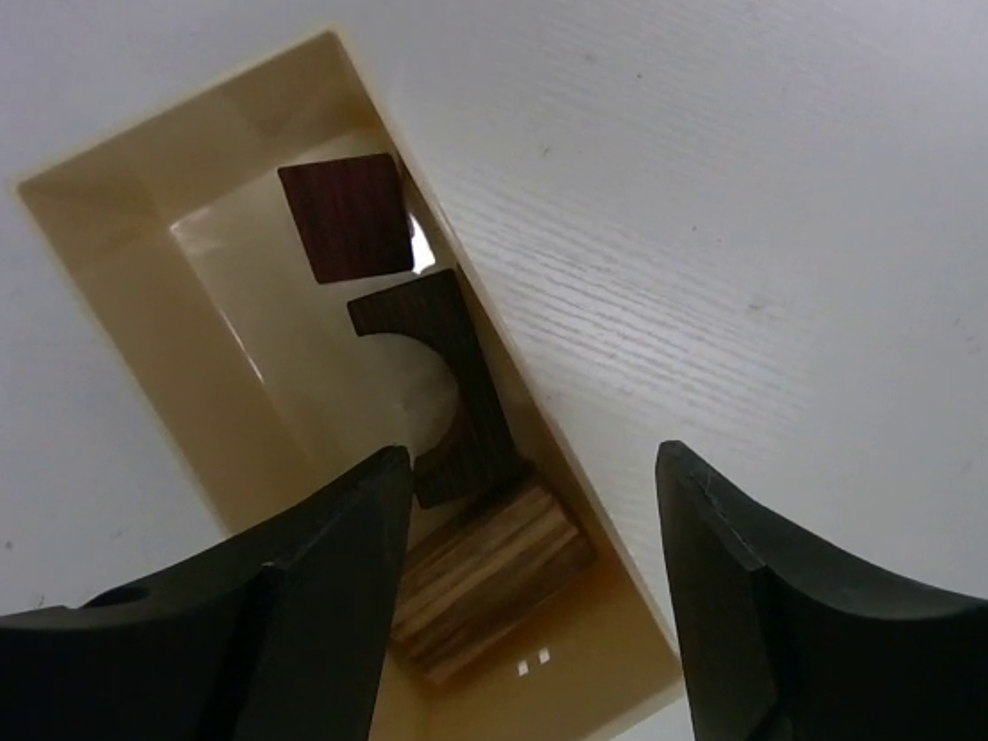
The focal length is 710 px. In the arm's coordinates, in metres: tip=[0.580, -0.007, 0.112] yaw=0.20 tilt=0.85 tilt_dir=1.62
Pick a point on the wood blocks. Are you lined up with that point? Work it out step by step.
Wood blocks: at (471, 426)
Where the gripper would land if lowered vertically: (511, 431)
Error right in the image ≈ -0.011 m
Error up in the image ≈ 0.002 m
Image right, in the arm's axes = (cos(yaw), sin(yaw)) = (cos(0.20), sin(0.20)) = (0.980, 0.199)
Image up, in the arm's axes = (-sin(yaw), cos(yaw)) = (-0.199, 0.980)
Move = error right · image right + error up · image up = -0.011 · (0.980, 0.199) + 0.002 · (-0.199, 0.980) = (-0.011, 0.000) m
Goal = tip + move = (0.580, -0.007) + (-0.011, 0.000) = (0.569, -0.007) m
Distance to move = √((-0.011)² + 0.000²) = 0.011 m
Lined up (within 0.02 m)? 0.011 < 0.02, so yes
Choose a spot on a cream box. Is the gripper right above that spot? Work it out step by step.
Cream box: at (144, 203)
Where the gripper would land if lowered vertically: (511, 431)
Error right in the image ≈ -0.102 m
Error up in the image ≈ 0.067 m
Image right, in the arm's axes = (cos(yaw), sin(yaw)) = (cos(0.20), sin(0.20)) = (0.980, 0.199)
Image up, in the arm's axes = (-sin(yaw), cos(yaw)) = (-0.199, 0.980)
Move = error right · image right + error up · image up = -0.102 · (0.980, 0.199) + 0.067 · (-0.199, 0.980) = (-0.113, 0.045) m
Goal = tip + move = (0.580, -0.007) + (-0.113, 0.045) = (0.467, 0.038) m
Distance to move = √((-0.113)² + 0.045²) = 0.122 m
Lined up (within 0.02 m)? 0.122 ≥ 0.02, so no
